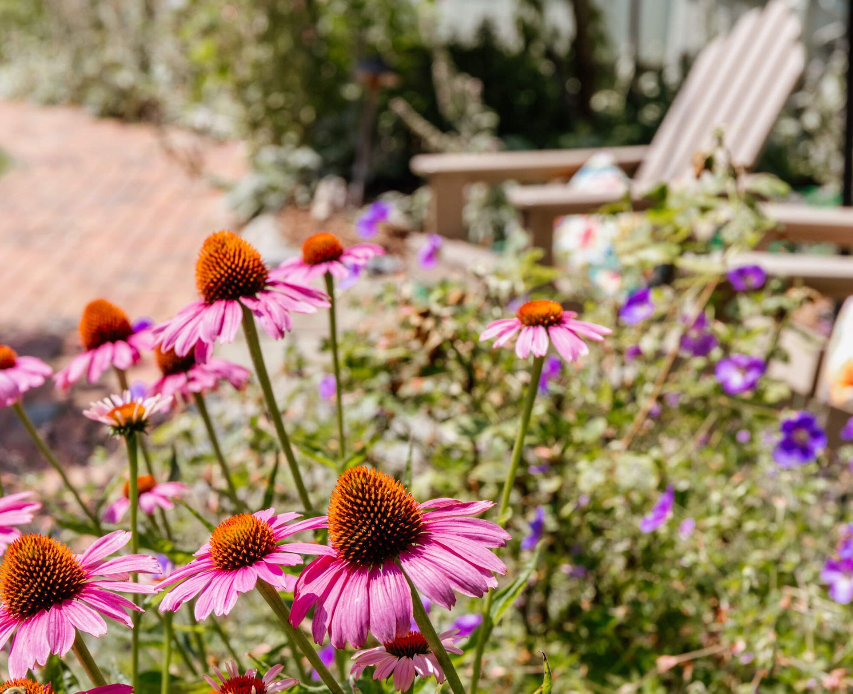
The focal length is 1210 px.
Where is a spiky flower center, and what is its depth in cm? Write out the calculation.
Pixel: (372, 517)
Edges: (347, 470), (393, 558)
Apparent span = sqrt((393 - 347)^2 + (558 - 470)^2) = 99 px
Actual span ≈ 4.0 cm
Depth = focal length * actual span / apparent span = 1210 * 4.0 / 99 = 48.9 cm
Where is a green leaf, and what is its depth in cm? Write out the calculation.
Pixel: (512, 589)
Edges: (491, 622), (541, 546)
Apparent span = sqrt((541 - 491)^2 + (622 - 546)^2) = 91 px
Actual span ≈ 4.5 cm
Depth = focal length * actual span / apparent span = 1210 * 4.5 / 91 = 59.8 cm
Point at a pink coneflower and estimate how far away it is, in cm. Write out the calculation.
Pixel: (377, 552)
Edges: (293, 602), (493, 504)
Apparent span = sqrt((493 - 293)^2 + (602 - 504)^2) = 223 px
Actual span ≈ 8.9 cm
Depth = focal length * actual span / apparent span = 1210 * 8.9 / 223 = 48.3 cm
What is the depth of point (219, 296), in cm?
58.7
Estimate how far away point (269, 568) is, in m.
0.49
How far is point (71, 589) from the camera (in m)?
0.50
